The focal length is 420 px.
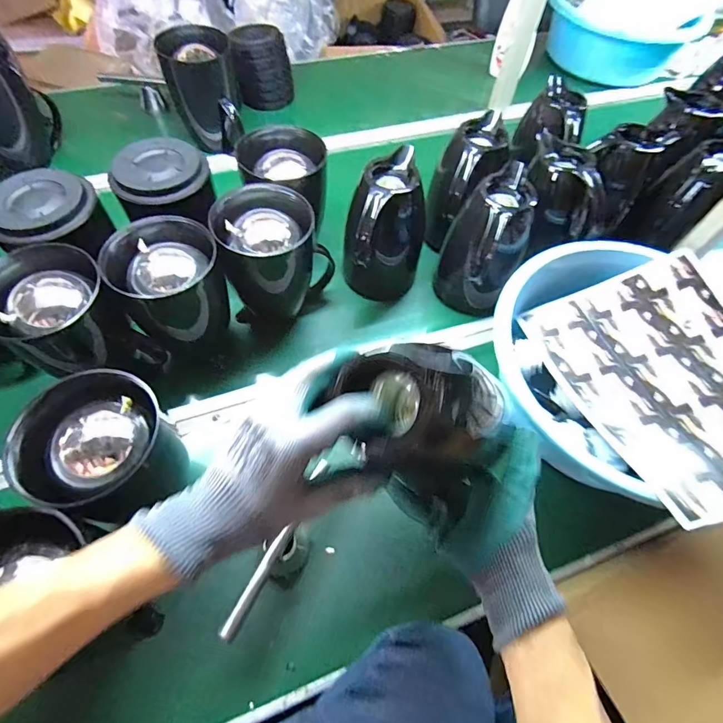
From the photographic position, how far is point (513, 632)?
1.050 ft

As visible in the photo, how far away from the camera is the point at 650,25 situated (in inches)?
42.04

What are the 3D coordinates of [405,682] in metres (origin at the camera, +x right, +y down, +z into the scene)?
(0.039, 0.280, 0.365)

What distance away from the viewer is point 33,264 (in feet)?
1.643

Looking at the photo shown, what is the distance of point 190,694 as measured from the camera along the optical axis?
1.444 ft

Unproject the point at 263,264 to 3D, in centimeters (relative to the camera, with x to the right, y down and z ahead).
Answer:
(-12.9, -12.9, 55.4)

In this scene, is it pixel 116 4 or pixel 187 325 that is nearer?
pixel 187 325

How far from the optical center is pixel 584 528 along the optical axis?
21.45 inches

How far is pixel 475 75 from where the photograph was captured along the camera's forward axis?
1.094 meters

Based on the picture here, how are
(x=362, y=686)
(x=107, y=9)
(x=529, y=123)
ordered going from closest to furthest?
(x=362, y=686)
(x=529, y=123)
(x=107, y=9)

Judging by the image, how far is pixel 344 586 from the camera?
49.9cm

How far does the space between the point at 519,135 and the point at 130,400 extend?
77.4 cm

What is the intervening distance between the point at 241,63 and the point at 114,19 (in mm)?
825

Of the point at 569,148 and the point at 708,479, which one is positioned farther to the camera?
the point at 569,148

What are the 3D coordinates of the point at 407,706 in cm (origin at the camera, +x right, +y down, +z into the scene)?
(3.9, 29.3, 35.5)

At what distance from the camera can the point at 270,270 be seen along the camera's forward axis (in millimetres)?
566

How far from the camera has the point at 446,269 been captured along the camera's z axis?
2.256 ft

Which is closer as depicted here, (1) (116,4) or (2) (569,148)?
(2) (569,148)

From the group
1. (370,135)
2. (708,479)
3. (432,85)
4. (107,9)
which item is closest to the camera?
(708,479)

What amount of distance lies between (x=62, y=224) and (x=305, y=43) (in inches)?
45.52

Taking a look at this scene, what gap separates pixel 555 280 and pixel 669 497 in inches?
12.58

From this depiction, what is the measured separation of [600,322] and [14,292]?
2.462 feet

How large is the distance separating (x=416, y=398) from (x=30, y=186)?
552 millimetres
